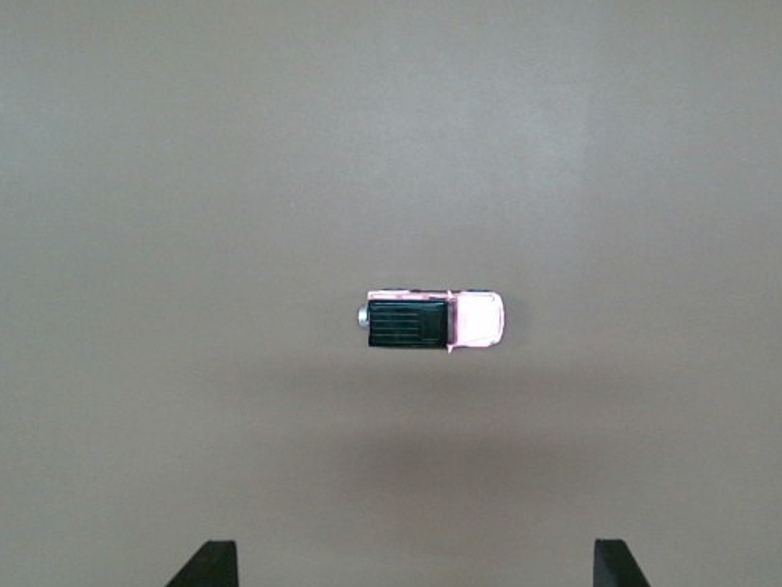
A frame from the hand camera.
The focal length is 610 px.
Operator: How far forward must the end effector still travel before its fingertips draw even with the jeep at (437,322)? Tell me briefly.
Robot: About 374mm along the axis.
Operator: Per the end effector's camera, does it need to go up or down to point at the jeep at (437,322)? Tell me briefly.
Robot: Go up to aim at the jeep at (437,322).
